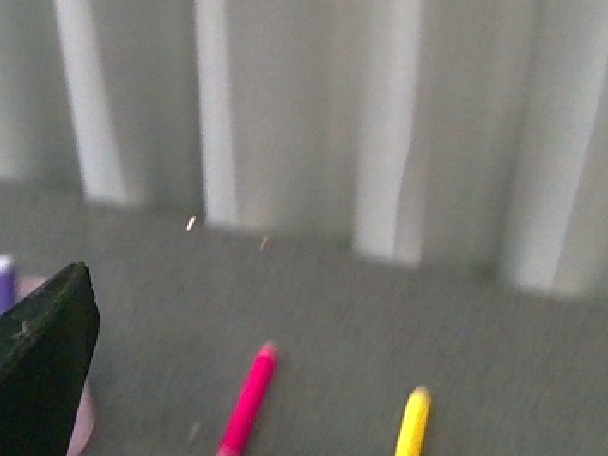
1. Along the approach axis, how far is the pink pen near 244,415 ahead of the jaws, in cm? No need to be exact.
24 centimeters
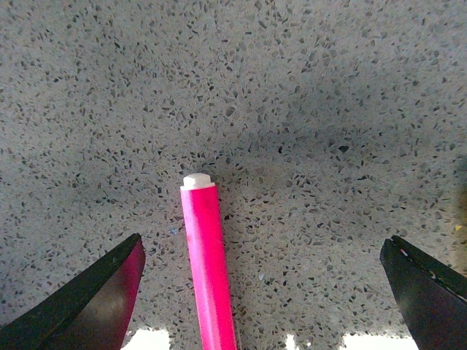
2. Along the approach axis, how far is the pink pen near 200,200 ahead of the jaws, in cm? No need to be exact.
2 centimeters
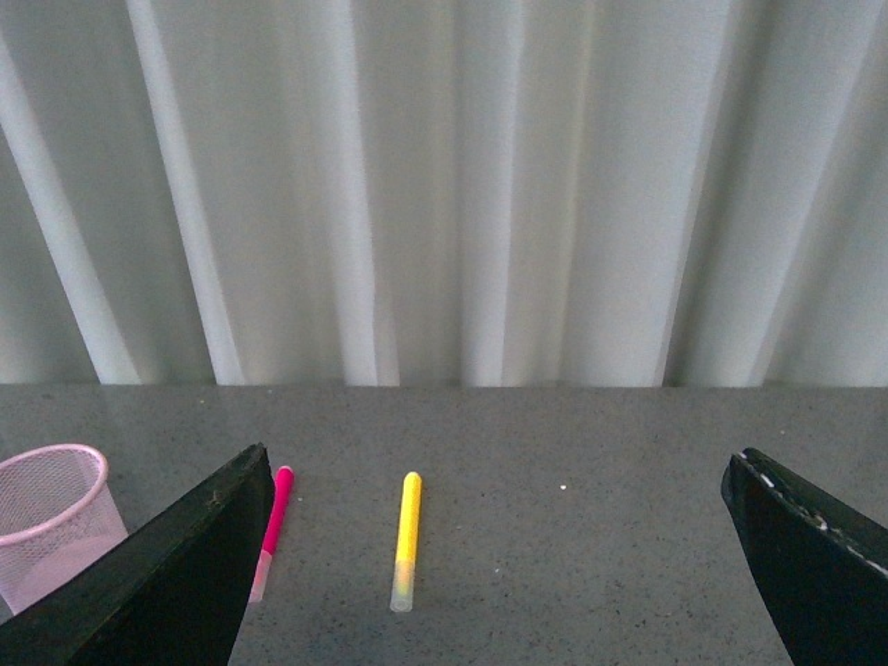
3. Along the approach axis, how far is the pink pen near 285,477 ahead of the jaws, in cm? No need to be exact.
30 centimeters
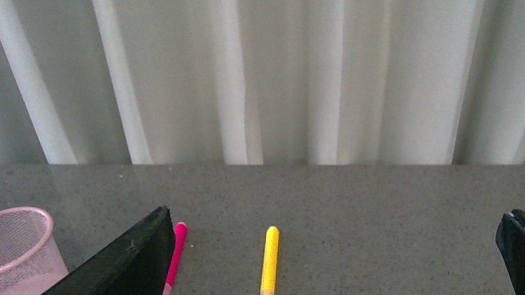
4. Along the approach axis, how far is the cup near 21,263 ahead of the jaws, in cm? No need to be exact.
16 centimeters
